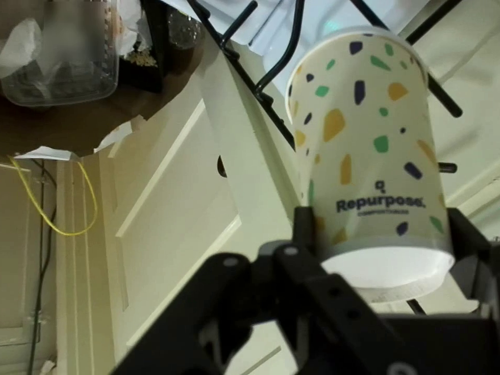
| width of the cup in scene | 5.8 cm |
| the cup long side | 12.8 cm |
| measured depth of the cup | 15.5 cm |
